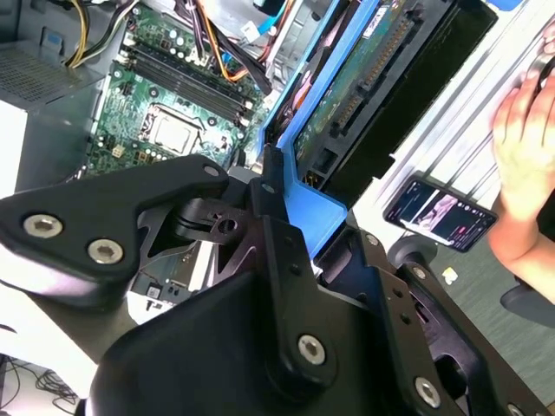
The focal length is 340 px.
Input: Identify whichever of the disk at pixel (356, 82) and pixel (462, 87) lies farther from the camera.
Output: pixel (462, 87)
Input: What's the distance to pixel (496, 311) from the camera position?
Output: 179.5 cm
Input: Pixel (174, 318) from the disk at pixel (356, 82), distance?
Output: 9.4 cm
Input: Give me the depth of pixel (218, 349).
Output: 6.3 cm
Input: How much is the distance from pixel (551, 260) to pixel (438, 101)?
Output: 33.7 cm
